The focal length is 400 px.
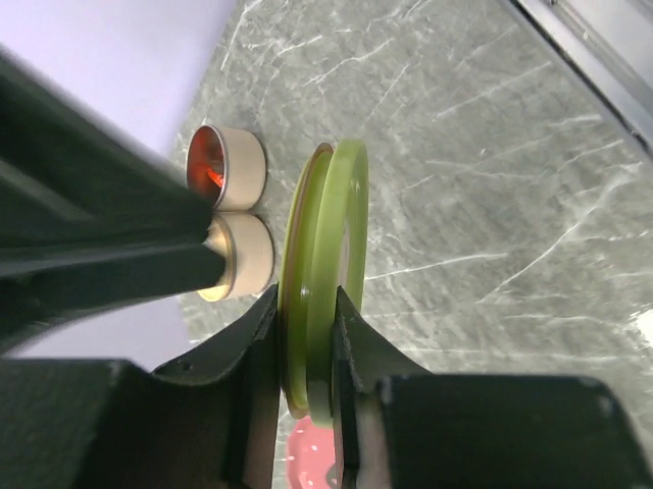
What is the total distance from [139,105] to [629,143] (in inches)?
27.86

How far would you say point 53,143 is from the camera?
106mm

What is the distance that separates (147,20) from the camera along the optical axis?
57.9cm

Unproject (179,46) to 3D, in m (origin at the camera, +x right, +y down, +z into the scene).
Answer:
(-0.230, -0.317, 0.625)

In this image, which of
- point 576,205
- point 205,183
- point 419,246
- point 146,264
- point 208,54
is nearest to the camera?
point 146,264

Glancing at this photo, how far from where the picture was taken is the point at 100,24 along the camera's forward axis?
0.561 m

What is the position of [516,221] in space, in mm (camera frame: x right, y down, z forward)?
(147, -20, 305)

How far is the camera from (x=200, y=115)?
0.665 m

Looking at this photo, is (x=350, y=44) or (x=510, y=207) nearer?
(x=510, y=207)

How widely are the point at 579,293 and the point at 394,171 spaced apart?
7.37 inches

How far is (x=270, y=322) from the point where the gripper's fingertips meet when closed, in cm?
4.4

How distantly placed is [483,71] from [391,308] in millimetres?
225

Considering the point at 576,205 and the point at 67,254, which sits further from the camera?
the point at 576,205

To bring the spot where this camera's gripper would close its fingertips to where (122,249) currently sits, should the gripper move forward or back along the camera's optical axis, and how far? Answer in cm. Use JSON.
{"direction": "back", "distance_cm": 4.6}

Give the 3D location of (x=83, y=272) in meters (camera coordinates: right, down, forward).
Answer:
(-0.088, 0.009, 0.144)

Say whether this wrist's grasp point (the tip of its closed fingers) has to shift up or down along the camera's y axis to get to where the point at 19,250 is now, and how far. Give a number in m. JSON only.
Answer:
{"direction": "up", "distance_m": 0.017}

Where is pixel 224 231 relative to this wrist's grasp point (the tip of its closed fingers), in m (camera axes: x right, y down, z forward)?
(-0.117, -0.036, 0.340)

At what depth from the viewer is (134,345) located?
2.325ft

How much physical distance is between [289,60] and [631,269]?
0.415 m

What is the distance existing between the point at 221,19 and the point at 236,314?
44.8 centimetres

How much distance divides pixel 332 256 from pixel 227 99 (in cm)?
55.8

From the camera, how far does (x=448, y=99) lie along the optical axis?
0.339 metres

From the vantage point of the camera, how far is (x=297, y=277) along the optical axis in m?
0.113

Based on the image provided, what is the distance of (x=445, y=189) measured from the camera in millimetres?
347

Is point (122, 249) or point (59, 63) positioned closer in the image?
point (122, 249)

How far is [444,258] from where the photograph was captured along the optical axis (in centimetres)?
35.2

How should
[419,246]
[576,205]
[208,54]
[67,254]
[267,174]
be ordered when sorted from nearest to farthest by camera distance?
[67,254] → [576,205] → [419,246] → [267,174] → [208,54]
